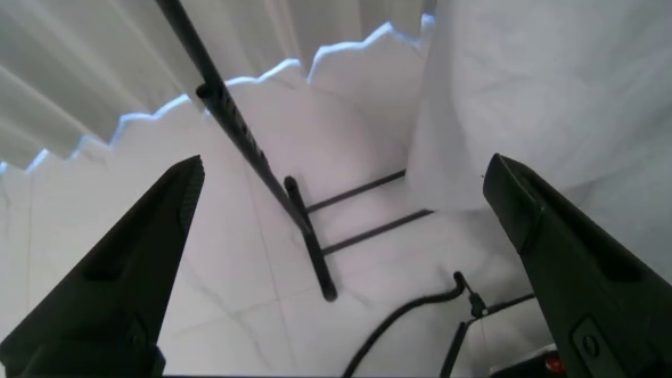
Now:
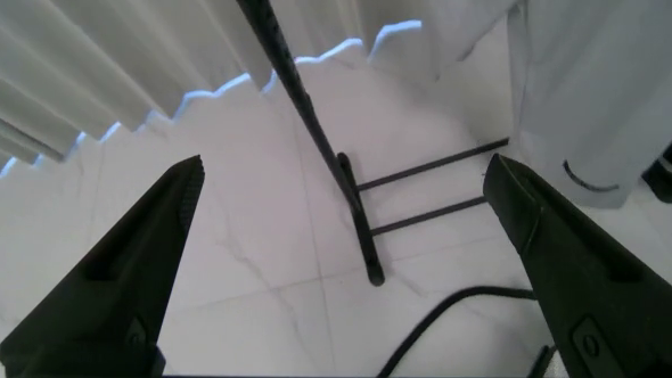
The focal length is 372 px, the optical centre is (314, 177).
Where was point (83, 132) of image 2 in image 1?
[4, 162]
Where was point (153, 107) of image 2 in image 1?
[85, 133]
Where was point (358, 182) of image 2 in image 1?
[306, 204]
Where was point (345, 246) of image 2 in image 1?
[299, 267]
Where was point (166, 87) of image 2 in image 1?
[100, 112]
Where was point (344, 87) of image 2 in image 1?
[286, 108]
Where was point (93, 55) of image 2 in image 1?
[15, 86]
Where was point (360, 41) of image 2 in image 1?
[298, 62]
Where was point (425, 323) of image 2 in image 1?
[375, 332]
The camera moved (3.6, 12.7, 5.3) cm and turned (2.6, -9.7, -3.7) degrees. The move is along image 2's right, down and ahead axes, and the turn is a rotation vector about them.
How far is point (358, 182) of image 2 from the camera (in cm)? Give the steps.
Same point in image 1: (306, 204)
Lens distortion: small
Without the rotation = (306, 204) rotated by (-2.6, 9.7, 3.7) degrees = (367, 223)
Disparity in y = 223 - 182 = 41 px
Pixels from centre = 223 - 177 = 46 px
Depth = (focal length * move down - pixels from centre * move ahead) / disparity = (372 * 12.7 - 46 * 5.3) / 41 = (4724.4 - 243.8) / 41 = 4480.6 / 41 = 109.3 cm
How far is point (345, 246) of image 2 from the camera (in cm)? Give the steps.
Same point in image 1: (299, 267)
Lens distortion: small
Without the rotation = (299, 267) rotated by (-2.6, 9.7, 3.7) degrees = (356, 287)
Disparity in y = 287 - 246 = 41 px
Pixels from centre = 287 - 177 = 110 px
Depth = (focal length * move down - pixels from centre * move ahead) / disparity = (372 * 12.7 - 110 * 5.3) / 41 = (4724.4 - 583) / 41 = 4141.4 / 41 = 101.0 cm
